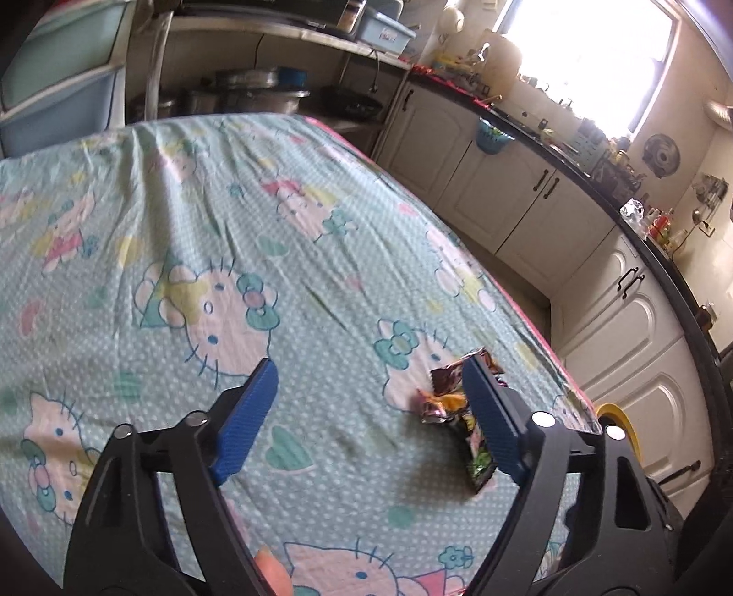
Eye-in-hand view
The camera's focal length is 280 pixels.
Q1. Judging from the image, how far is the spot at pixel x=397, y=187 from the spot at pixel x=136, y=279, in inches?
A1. 14.2 in

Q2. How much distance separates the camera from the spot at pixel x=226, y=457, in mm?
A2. 61 mm

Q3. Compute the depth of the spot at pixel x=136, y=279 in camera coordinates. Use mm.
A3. 168 mm

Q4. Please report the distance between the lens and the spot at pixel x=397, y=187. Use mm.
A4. 403 mm

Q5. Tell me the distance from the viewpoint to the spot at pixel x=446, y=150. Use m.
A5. 1.234 m

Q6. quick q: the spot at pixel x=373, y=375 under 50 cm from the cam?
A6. yes

